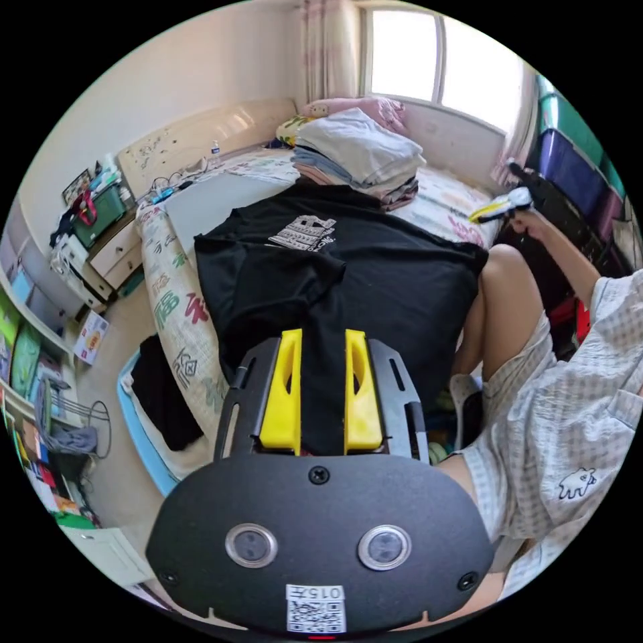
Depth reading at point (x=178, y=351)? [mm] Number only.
309
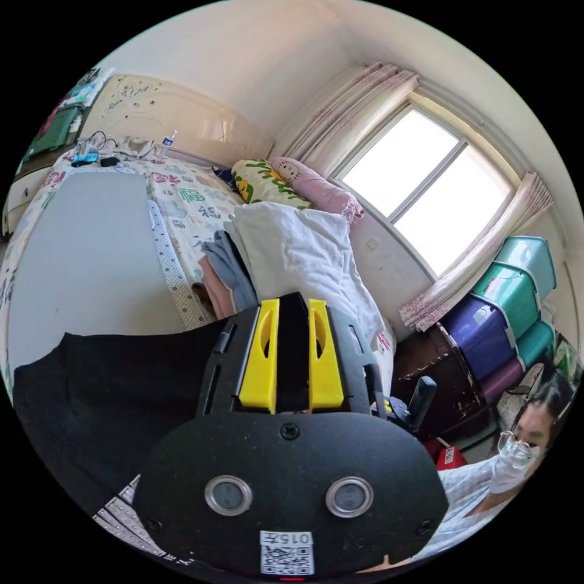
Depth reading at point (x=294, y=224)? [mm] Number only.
321
